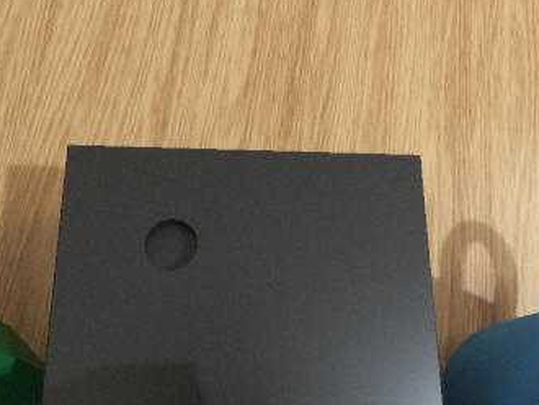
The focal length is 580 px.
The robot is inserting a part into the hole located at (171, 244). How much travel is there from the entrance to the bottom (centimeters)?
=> 0.8
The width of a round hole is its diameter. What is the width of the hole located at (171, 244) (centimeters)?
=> 1.6
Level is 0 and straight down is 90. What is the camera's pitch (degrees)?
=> 74
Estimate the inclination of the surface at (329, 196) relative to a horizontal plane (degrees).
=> 0
